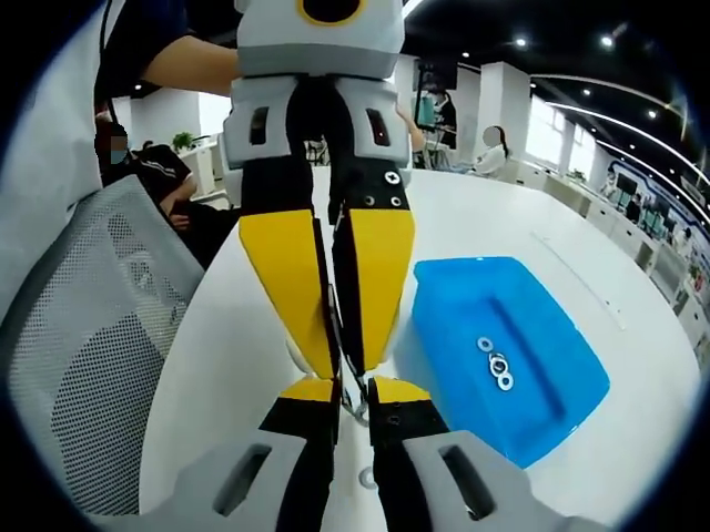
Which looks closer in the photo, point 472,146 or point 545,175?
point 545,175

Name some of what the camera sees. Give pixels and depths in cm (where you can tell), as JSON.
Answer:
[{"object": "washers", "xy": [496, 362], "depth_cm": 16.1}, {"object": "tweezers", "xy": [352, 389]}, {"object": "container", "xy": [531, 410], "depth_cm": 12.2}, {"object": "single washer", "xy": [366, 479]}]

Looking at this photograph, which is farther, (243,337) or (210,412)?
(243,337)

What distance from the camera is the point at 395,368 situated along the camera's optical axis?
167 millimetres

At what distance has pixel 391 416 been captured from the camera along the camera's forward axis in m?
0.072

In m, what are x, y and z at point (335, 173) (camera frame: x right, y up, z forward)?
(-0.008, 0.034, 0.076)

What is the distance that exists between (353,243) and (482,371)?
0.536 ft

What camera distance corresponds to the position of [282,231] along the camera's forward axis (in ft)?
0.201

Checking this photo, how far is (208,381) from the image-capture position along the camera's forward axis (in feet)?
0.463

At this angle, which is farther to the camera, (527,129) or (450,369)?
(527,129)

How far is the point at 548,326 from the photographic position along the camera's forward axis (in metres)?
0.154

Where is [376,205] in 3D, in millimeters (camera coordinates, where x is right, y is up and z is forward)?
(6, 20, 69)

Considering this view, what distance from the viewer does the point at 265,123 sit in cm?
7.0

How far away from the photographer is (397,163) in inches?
3.13

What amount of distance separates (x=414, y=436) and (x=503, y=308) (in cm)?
20.5

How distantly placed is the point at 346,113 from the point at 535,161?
5034mm

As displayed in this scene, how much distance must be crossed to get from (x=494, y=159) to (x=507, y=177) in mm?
1854

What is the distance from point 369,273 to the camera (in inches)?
2.56
